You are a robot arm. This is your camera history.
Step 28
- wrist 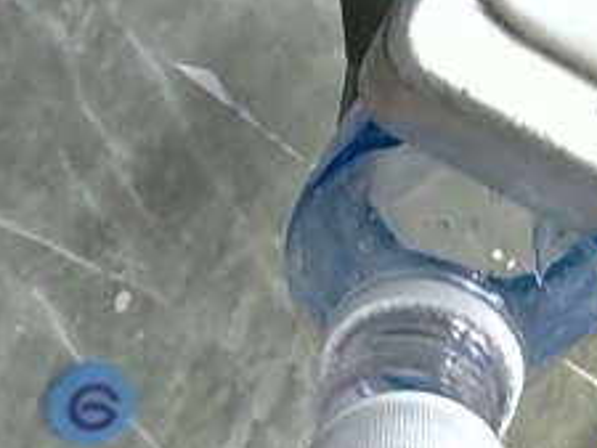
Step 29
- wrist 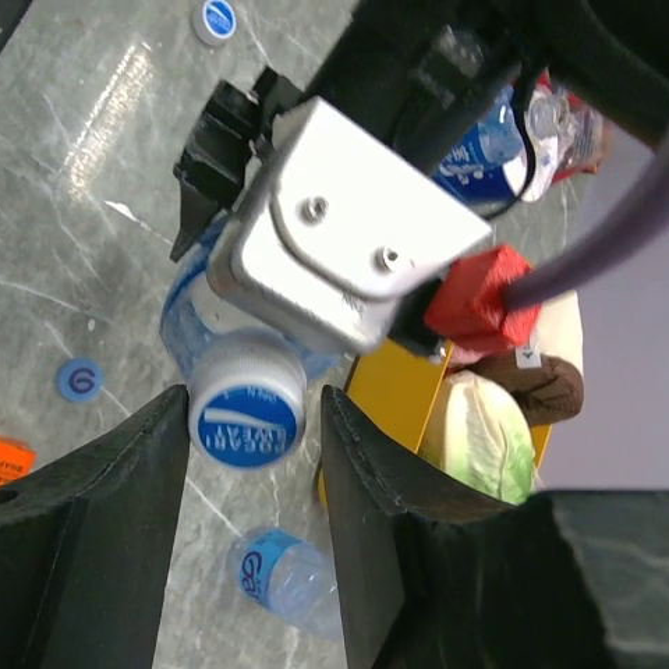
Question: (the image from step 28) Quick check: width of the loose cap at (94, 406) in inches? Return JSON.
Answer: {"result_in": 1.3}

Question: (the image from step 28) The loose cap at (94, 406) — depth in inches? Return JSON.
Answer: {"result_in": 15.4}

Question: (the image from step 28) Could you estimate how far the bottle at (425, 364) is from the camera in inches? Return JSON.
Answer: {"result_in": 6.0}

